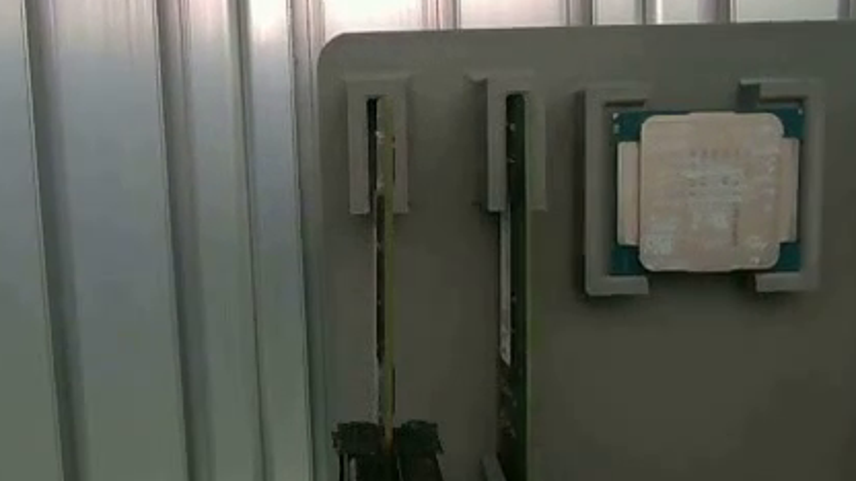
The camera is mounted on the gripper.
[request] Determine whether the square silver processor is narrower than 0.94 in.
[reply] No.
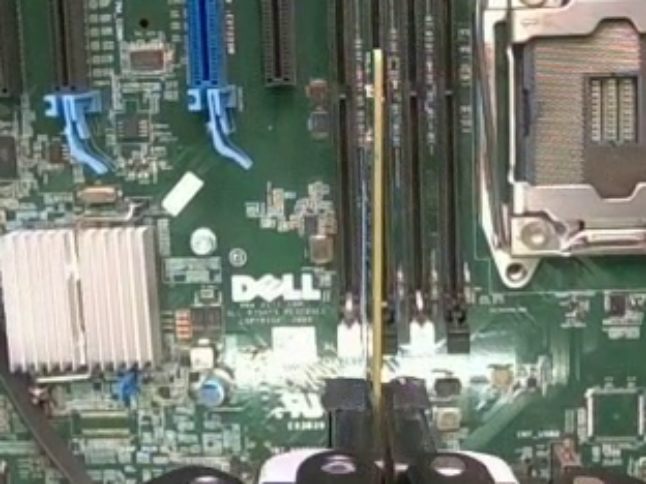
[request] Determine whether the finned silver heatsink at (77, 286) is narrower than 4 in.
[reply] Yes.
